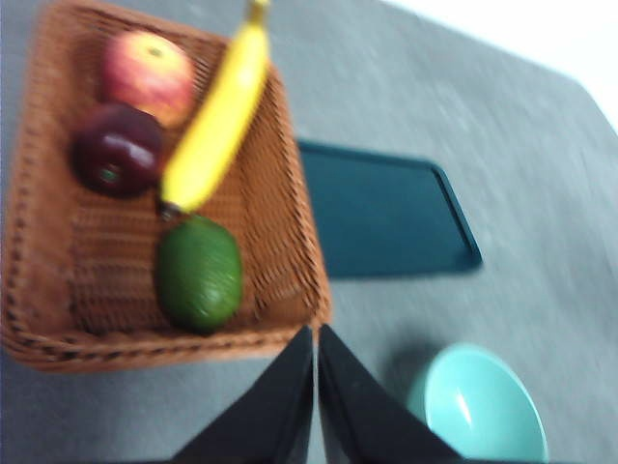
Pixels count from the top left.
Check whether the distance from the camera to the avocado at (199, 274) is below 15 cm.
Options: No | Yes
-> No
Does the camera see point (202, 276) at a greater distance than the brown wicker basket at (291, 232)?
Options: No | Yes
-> No
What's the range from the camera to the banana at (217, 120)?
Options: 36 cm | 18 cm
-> 36 cm
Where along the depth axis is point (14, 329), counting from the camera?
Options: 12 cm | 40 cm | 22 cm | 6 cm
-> 22 cm
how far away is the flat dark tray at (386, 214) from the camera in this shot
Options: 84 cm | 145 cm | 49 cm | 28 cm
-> 49 cm
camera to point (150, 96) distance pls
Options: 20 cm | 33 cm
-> 33 cm
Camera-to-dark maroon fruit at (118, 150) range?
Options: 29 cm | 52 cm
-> 29 cm
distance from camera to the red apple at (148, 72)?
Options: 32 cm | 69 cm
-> 32 cm
